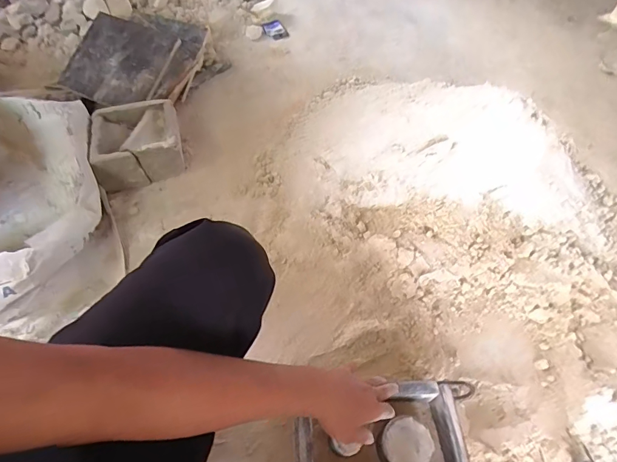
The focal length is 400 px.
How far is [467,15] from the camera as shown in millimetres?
1508

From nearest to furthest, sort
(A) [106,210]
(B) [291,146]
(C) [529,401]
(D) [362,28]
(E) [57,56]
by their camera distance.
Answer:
1. (C) [529,401]
2. (A) [106,210]
3. (B) [291,146]
4. (E) [57,56]
5. (D) [362,28]

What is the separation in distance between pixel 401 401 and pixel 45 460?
0.479 meters

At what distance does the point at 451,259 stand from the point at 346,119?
1.353 ft

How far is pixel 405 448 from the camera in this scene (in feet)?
1.859

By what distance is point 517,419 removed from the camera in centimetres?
70.2

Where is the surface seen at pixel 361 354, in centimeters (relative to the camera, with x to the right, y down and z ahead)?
(10.1, 23.4, 76.1)

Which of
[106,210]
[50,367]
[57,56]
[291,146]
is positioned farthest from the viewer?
[57,56]

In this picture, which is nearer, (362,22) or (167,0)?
(167,0)

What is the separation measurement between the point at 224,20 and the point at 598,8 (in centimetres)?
161.1

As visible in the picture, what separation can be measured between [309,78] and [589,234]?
0.864 metres

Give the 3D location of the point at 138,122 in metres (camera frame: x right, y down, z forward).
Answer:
(-0.410, -0.262, 0.967)

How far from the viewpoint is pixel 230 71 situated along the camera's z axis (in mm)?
1211

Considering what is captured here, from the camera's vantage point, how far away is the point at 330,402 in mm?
445

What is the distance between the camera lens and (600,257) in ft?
3.054

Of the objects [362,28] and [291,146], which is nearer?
[291,146]

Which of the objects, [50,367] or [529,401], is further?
[529,401]

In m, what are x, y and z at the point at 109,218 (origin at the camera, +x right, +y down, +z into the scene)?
(-0.439, -0.027, 0.887)

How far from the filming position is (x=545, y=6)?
1.702 m

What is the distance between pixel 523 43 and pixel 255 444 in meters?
1.590

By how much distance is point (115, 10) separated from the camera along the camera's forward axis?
1.182 metres

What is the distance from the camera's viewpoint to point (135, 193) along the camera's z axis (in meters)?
0.930

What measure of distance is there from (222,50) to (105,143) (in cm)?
55.9
